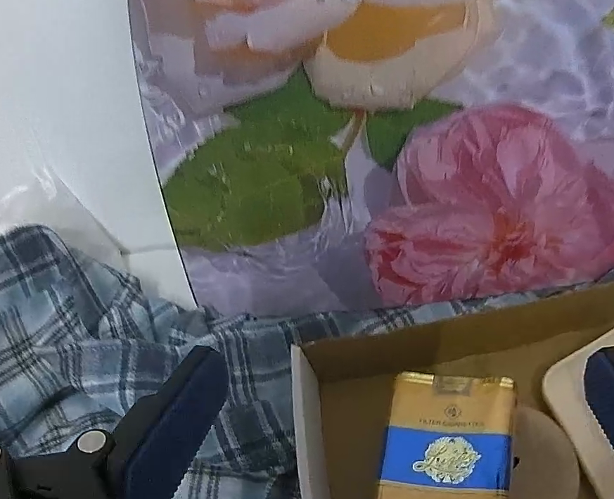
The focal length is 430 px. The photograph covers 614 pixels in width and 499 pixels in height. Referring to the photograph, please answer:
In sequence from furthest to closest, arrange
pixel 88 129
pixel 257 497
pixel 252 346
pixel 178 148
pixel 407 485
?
1. pixel 88 129
2. pixel 252 346
3. pixel 178 148
4. pixel 257 497
5. pixel 407 485

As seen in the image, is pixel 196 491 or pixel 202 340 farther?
pixel 202 340

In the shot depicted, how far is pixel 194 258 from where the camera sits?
9.63 inches

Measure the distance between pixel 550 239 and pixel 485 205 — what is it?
4.9 cm

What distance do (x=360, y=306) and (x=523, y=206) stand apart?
111mm

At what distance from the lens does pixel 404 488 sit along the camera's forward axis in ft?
0.484

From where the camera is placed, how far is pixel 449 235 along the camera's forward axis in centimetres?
22.5

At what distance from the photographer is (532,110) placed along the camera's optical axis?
18.4 cm

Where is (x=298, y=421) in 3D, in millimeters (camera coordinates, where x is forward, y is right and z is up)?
(168, -6, -70)

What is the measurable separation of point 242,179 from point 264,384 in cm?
10.6

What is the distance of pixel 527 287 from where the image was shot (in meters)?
0.240

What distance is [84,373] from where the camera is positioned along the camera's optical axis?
0.204m

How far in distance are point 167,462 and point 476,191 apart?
190mm

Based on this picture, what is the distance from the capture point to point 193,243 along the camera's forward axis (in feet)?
0.785

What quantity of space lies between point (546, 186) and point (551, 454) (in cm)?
14.0

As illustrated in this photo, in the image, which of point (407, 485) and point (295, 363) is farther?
point (295, 363)

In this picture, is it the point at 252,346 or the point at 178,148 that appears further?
the point at 252,346

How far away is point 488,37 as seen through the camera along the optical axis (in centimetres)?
16.9

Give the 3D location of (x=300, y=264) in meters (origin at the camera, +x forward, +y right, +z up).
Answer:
(0.241, -0.004, -0.008)

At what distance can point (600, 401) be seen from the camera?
0.085 meters

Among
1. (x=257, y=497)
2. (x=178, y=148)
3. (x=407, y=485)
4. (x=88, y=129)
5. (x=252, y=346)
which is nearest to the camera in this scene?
(x=407, y=485)

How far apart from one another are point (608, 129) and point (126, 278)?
0.311m

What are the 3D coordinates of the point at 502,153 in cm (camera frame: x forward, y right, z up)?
(19.8, 9.8, 4.9)
